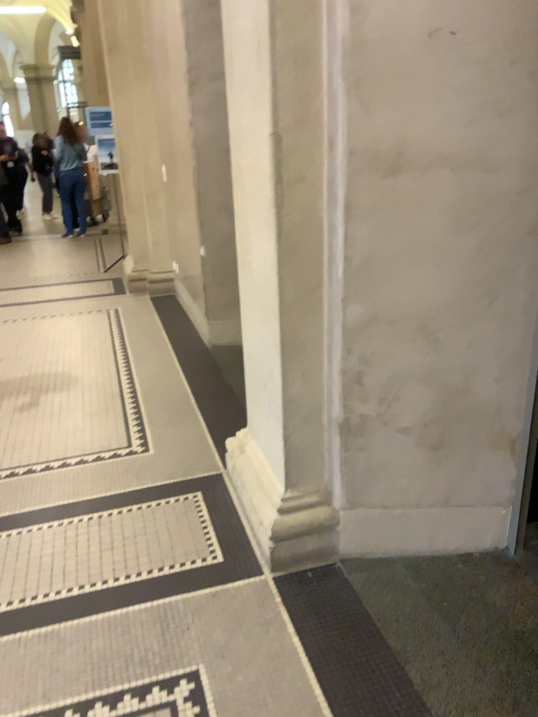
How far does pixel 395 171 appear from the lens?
1.75 meters

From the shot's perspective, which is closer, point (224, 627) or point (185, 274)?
point (224, 627)

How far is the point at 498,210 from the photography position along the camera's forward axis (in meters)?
1.79

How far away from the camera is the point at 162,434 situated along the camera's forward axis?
3225 millimetres

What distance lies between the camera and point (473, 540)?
222cm

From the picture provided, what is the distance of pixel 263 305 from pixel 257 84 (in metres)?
0.69

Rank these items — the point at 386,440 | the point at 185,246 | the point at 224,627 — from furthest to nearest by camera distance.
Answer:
the point at 185,246
the point at 386,440
the point at 224,627

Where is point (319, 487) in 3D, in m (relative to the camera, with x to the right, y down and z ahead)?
(0.18, 0.48, 2.19)

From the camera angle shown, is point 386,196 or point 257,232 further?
point 257,232

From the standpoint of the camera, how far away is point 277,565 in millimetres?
2148

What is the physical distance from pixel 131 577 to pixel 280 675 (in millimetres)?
689

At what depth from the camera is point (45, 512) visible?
2568 millimetres

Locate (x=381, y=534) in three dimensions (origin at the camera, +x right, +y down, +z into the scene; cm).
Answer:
(41, 66, 220)

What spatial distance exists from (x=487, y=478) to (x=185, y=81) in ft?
10.4

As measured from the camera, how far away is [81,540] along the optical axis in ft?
7.81

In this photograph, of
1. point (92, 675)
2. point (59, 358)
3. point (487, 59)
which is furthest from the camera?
point (59, 358)

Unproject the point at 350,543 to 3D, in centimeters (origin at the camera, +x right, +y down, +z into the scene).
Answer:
(30, 69, 221)

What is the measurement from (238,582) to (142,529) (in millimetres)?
520

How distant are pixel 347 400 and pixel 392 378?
6.6 inches

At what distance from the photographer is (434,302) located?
74.5 inches

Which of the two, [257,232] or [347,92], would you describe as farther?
[257,232]

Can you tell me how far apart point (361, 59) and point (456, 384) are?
104 centimetres

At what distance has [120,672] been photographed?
5.84 ft
